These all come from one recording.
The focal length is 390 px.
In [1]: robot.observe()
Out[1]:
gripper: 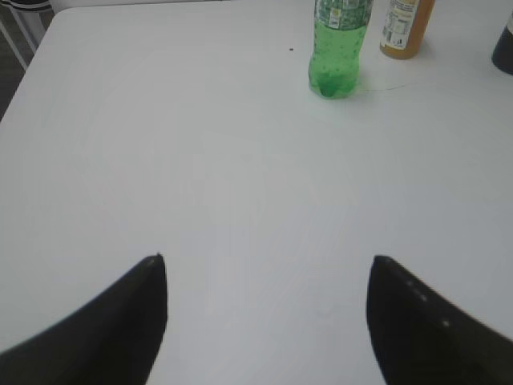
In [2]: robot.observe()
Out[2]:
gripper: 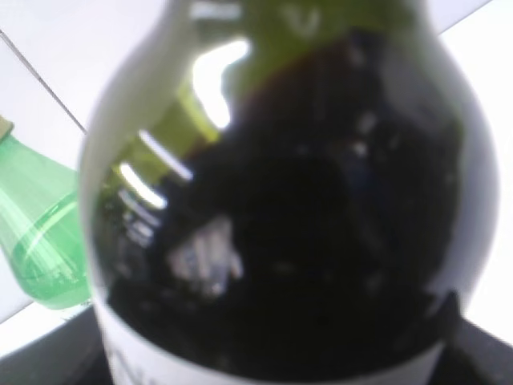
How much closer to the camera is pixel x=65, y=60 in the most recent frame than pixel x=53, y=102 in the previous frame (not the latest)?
152 millimetres.
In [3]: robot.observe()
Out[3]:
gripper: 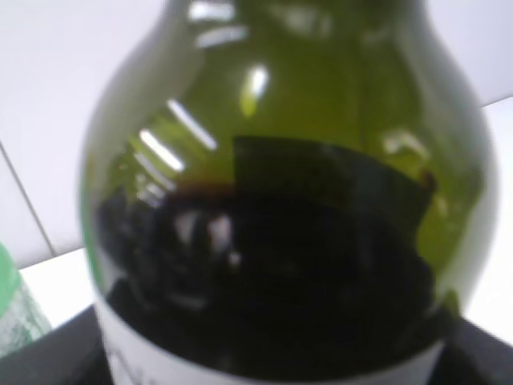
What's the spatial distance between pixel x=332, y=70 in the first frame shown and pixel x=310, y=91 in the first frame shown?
50 millimetres.
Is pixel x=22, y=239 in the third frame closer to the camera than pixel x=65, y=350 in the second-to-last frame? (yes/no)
No.
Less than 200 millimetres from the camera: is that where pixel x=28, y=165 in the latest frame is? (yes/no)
No.
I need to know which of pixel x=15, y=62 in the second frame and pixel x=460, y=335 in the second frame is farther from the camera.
Pixel x=15, y=62 in the second frame.
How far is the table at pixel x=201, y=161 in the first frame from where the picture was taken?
436 millimetres.
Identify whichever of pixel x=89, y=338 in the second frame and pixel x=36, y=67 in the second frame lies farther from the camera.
Pixel x=36, y=67 in the second frame.
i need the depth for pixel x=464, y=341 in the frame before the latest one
74 millimetres.
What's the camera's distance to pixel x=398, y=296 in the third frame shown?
97 millimetres.
